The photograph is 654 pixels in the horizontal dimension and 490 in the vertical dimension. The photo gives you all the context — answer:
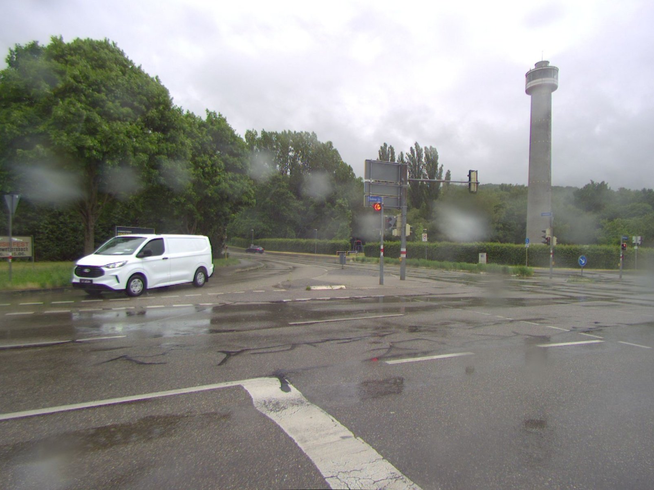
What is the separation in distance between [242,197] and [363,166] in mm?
12485

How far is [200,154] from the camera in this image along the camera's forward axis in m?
28.5

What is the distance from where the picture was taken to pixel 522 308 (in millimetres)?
10525

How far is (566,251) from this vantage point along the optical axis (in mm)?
46747

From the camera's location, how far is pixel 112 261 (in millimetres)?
12565

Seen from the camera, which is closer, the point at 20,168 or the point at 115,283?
the point at 115,283

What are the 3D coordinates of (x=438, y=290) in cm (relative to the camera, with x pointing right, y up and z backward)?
(406, -161, -1455)

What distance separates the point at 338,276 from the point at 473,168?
1081 cm

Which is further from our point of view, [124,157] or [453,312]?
[124,157]

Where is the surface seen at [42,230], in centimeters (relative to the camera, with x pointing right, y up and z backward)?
(-2535, 120, -3602)

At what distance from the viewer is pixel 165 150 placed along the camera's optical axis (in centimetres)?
2323

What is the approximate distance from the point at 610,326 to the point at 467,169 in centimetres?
1699

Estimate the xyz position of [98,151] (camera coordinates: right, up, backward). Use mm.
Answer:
(-10182, 4012, -18028)

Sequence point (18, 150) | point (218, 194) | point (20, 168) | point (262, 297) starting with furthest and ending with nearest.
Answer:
point (218, 194), point (20, 168), point (18, 150), point (262, 297)

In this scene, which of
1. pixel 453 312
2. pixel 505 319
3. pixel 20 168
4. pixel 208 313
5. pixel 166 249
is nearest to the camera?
pixel 505 319

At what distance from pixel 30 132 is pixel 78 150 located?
2.16m

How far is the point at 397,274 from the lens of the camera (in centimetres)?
2254

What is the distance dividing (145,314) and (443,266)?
2809 cm

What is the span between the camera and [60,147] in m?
17.5

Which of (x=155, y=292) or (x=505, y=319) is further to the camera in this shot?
(x=155, y=292)

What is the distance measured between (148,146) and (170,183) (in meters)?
2.91

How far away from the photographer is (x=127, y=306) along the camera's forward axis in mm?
12465

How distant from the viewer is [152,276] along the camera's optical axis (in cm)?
1317
